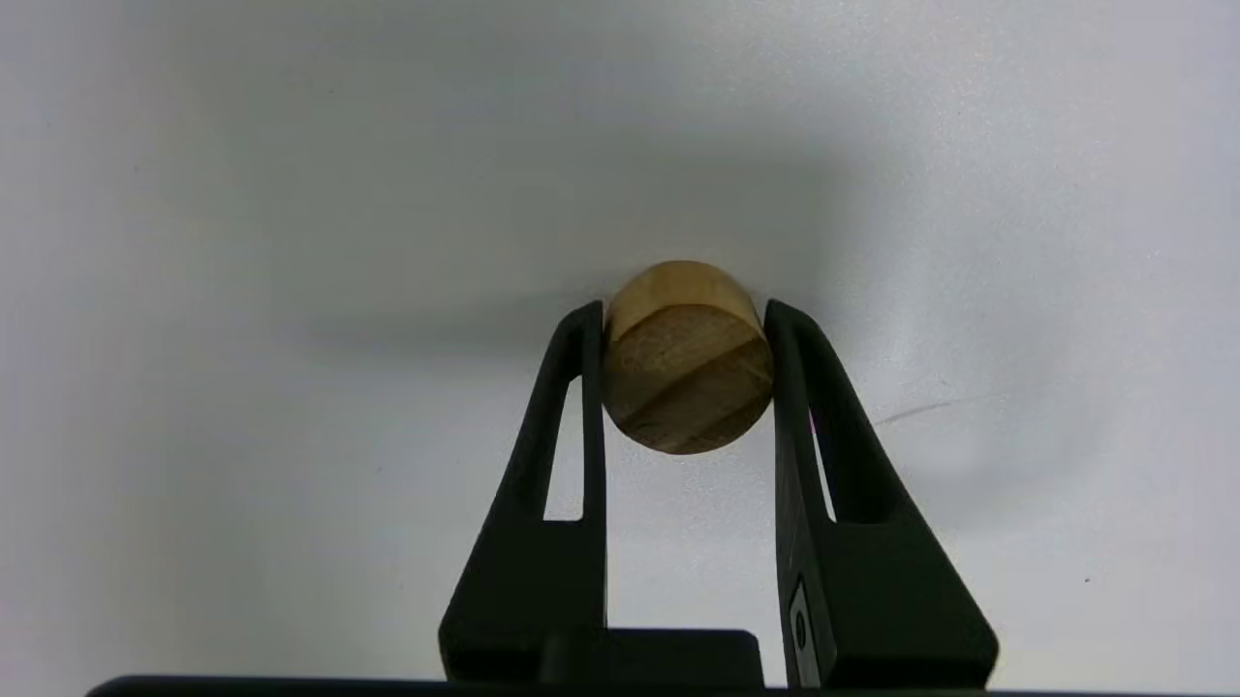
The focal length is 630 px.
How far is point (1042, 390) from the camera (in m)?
0.139
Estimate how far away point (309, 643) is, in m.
0.177
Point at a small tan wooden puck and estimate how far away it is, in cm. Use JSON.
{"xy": [689, 367], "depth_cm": 10.9}
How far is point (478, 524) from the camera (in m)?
0.157
